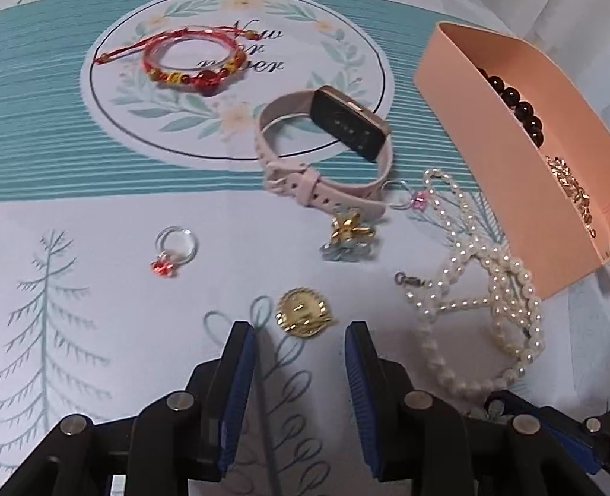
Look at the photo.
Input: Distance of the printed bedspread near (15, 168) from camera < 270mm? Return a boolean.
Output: True
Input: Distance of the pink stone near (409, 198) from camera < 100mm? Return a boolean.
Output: False
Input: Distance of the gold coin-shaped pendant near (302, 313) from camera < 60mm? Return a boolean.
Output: False
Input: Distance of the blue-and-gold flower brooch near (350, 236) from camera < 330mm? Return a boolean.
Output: True
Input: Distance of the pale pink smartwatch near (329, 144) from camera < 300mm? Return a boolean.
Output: True
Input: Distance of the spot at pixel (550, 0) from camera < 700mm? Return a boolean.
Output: True
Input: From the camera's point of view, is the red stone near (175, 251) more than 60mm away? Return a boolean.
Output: True
